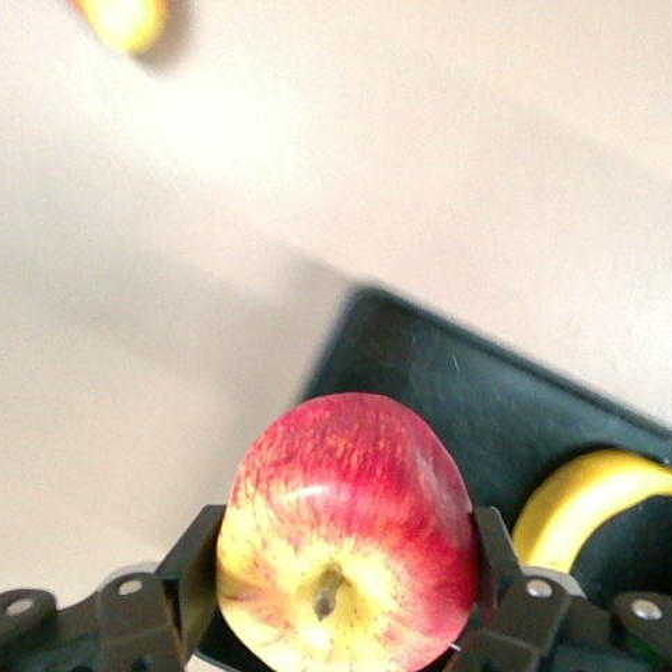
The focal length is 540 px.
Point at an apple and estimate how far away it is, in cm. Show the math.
Pixel: (346, 542)
Edges: (220, 532), (473, 532)
Size in pixels = 473 - 220 = 253 px
True size ≈ 6.4 cm
Depth = focal length * true size / size in pixels = 540 * 6.4 / 253 = 13.7 cm
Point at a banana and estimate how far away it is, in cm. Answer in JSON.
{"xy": [605, 482], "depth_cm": 35.5}
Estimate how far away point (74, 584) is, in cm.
42.0
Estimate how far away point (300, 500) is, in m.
0.128
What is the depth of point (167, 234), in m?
0.378
